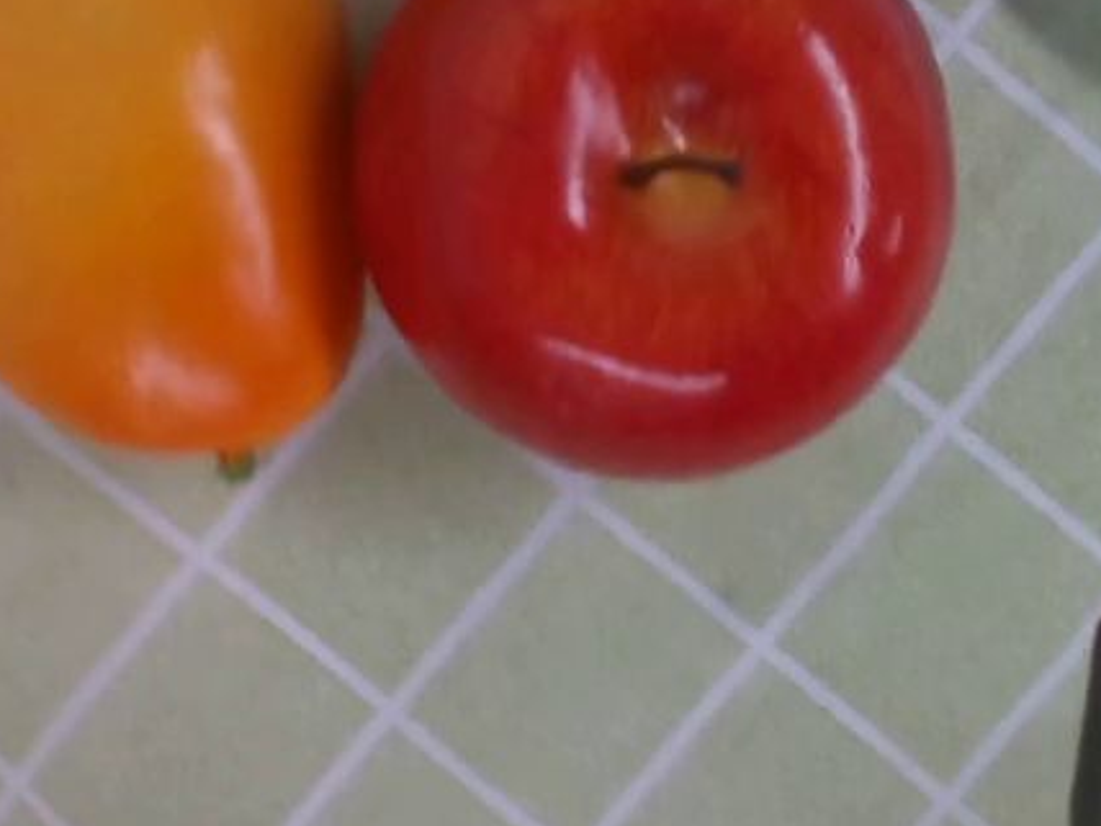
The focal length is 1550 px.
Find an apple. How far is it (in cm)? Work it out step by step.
Position in the image: (657, 181)
Opposite edges: (356, 165), (950, 165)
Span in pixels = 950 - 356 = 594 px
Actual span: about 7.4 cm
Distance from the camera = focal length * actual span / span in pixels = 1550 * 7.4 / 594 = 19.3 cm
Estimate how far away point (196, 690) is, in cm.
25.4
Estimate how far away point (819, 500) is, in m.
0.25
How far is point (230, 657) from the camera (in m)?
0.25
